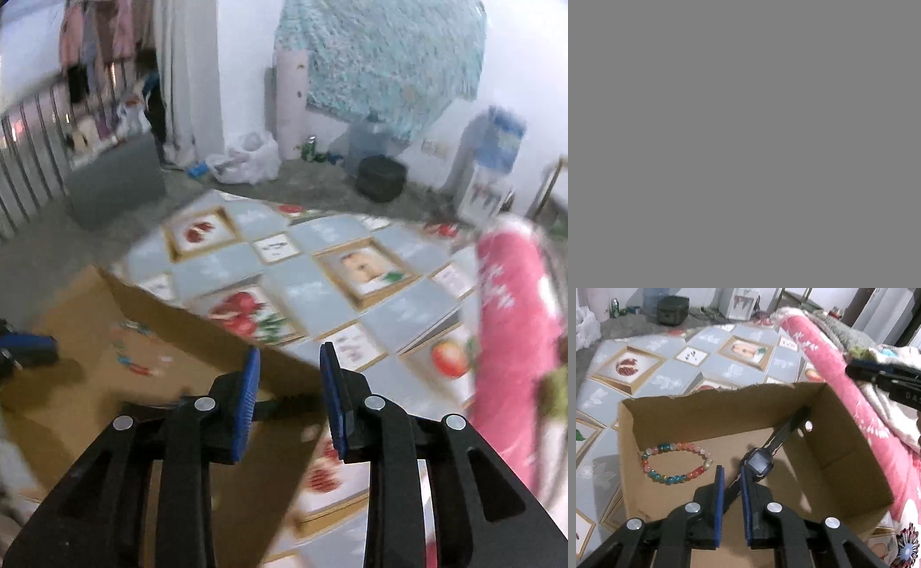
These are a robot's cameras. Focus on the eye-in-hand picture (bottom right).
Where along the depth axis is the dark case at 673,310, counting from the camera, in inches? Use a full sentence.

The z-distance from the camera to the dark case at 673,310 is 46.4 inches.

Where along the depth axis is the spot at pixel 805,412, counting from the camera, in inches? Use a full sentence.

The z-distance from the camera to the spot at pixel 805,412 is 12.9 inches.

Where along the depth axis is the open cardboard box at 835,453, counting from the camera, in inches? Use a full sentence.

The z-distance from the camera to the open cardboard box at 835,453 is 11.4 inches.

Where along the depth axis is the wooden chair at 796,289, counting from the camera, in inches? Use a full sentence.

The z-distance from the camera to the wooden chair at 796,289 is 64.8 inches.

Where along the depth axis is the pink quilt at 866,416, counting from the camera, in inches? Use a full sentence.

The z-distance from the camera to the pink quilt at 866,416 is 16.9 inches.

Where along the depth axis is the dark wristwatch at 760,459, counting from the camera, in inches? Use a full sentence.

The z-distance from the camera to the dark wristwatch at 760,459 is 11.0 inches.

